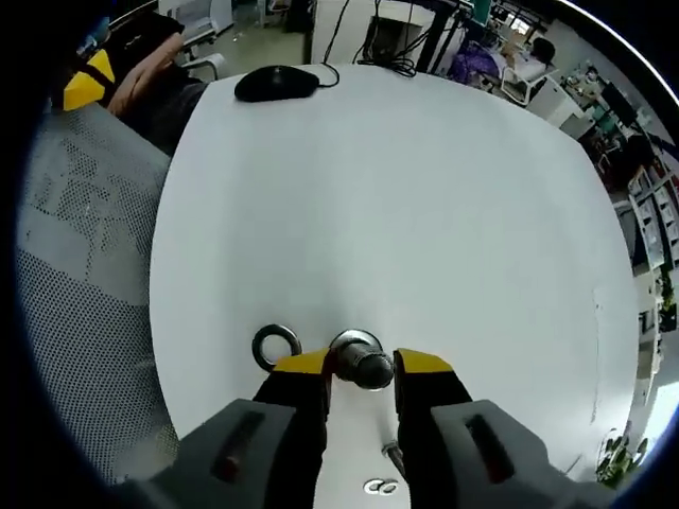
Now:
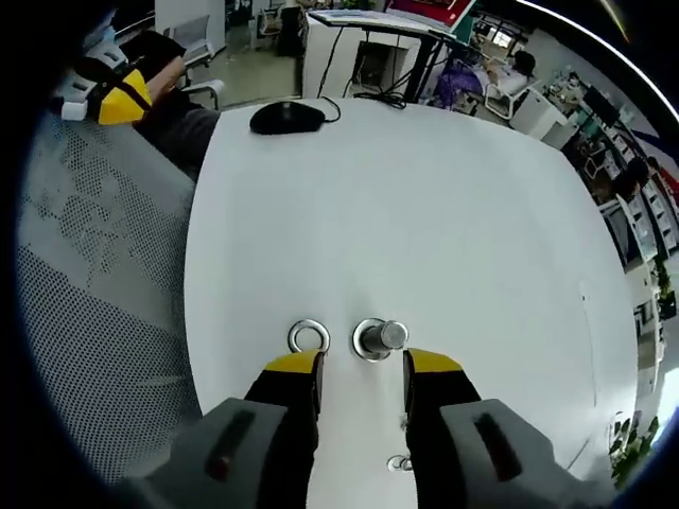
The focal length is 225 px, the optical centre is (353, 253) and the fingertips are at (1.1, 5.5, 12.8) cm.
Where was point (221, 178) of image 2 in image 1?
[199, 152]
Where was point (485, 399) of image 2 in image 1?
[476, 400]
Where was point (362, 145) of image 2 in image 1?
[362, 113]
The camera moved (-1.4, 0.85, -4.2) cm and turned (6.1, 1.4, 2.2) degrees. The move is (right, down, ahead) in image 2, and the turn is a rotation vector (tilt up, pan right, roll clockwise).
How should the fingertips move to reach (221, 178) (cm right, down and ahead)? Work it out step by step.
Same point in image 1: (199, 152)
Lens distortion: too large to triangulate
Depth ≈ 23.6 cm
Right of the camera ≈ -16.7 cm
Down from the camera ≈ -9.4 cm
From the fingertips = (right, down, depth) - fingertips = (-16.7, -9.4, 23.6) - (1.1, 5.5, 12.8) = (-17.8, -14.9, 10.8) cm
Between the fingers? no
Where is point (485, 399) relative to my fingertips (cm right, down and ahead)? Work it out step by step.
Same point in image 1: (476, 400)
Lens distortion: too large to triangulate
Depth ≈ 16.8 cm
Right of the camera ≈ 13.8 cm
Down from the camera ≈ 15.4 cm
From the fingertips = (right, down, depth) - fingertips = (13.8, 15.4, 16.8) - (1.1, 5.5, 12.8) = (12.7, 9.9, 4.0) cm
Between the fingers? no
